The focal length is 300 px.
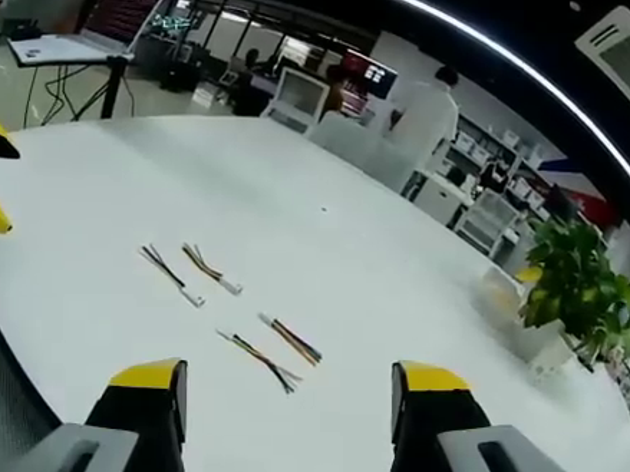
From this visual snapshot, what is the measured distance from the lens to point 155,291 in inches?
10.51

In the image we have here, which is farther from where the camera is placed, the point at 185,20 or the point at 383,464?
the point at 185,20

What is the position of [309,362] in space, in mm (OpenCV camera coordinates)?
(-4, 130, 294)

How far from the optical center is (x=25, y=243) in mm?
206

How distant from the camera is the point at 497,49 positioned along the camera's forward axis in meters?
2.91

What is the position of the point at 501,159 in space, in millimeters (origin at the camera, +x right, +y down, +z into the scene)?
(3313, -1303, 4485)

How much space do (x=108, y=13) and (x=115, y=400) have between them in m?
0.87

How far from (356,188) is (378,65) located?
2692 millimetres

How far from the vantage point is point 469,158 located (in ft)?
15.25

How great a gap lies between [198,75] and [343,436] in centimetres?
530.3

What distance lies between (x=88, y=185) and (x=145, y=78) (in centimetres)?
498.0

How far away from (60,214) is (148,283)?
0.15 metres

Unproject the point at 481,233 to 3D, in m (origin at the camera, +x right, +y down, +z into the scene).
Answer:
(1.644, -0.024, 2.664)

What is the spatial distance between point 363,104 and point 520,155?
332.4 centimetres

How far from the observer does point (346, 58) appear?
2954 mm

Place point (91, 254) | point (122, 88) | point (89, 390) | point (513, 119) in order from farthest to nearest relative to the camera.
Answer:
1. point (513, 119)
2. point (122, 88)
3. point (91, 254)
4. point (89, 390)

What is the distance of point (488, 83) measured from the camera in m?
4.24

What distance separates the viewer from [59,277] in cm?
20.9

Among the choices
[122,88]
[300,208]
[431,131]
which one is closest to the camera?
[300,208]

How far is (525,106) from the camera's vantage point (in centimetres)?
403.6

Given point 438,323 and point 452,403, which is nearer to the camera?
point 452,403

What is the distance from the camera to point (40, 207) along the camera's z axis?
0.829 ft

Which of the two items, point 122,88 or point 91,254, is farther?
point 122,88
